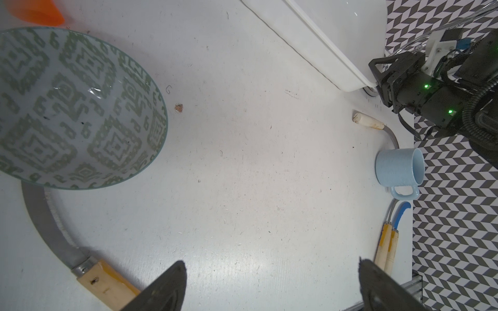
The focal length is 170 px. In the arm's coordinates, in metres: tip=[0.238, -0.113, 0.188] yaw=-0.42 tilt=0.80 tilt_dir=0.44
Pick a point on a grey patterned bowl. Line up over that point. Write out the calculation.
Grey patterned bowl: at (75, 107)
Spot straight below the gripper: (192, 217)
Offset right in the image ≈ -0.115 m
Offset up in the image ≈ 0.111 m
Image right, in the arm's axes = (cos(yaw), sin(yaw)) = (cos(-0.42), sin(-0.42)) = (0.913, -0.408)
Image up, in the arm's axes = (-sin(yaw), cos(yaw)) = (0.408, 0.913)
Move = offset right × image right + offset up × image up = -0.115 × (0.913, -0.408) + 0.111 × (0.408, 0.913) = (-0.060, 0.148) m
Goal = tip + move = (0.238, -0.113) + (-0.060, 0.148) = (0.178, 0.035) m
Length of the move = √((-0.060)² + 0.148²) = 0.160 m
Already lined up (within 0.02 m)? 0.160 ≥ 0.02, so no
